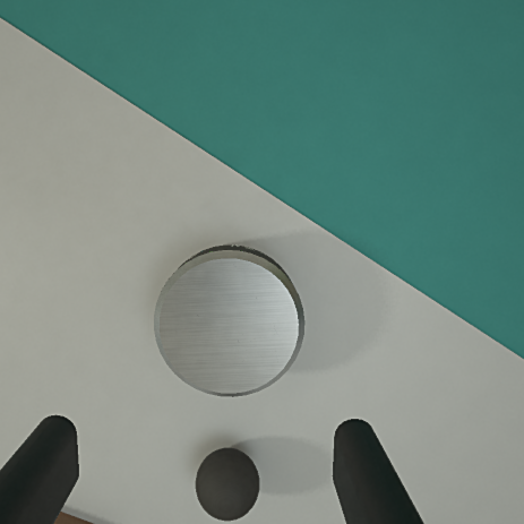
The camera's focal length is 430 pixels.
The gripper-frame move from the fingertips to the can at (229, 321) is 0.00 m right, 0.00 m up and 0.11 m forward.
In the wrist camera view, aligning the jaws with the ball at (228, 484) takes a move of 0.00 m right and 0.09 m down.
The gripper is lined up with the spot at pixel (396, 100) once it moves 0.10 m right and 0.13 m up.
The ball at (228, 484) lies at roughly 0.25 m from the camera.
